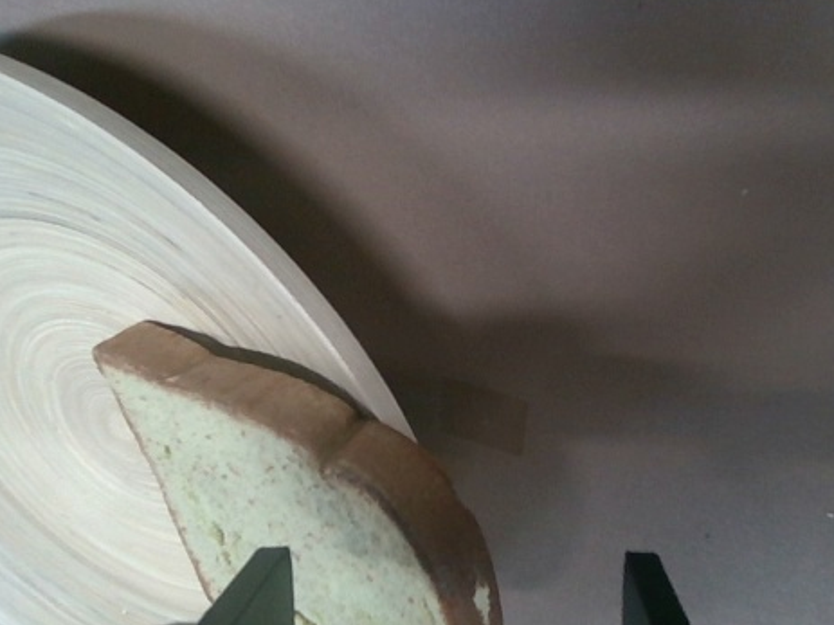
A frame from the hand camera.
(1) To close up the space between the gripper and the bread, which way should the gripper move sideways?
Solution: left
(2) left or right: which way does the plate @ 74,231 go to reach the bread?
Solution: right
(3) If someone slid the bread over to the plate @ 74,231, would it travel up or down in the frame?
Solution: up
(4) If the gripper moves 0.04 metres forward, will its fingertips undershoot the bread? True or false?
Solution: false
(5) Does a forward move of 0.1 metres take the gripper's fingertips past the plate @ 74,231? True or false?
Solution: true
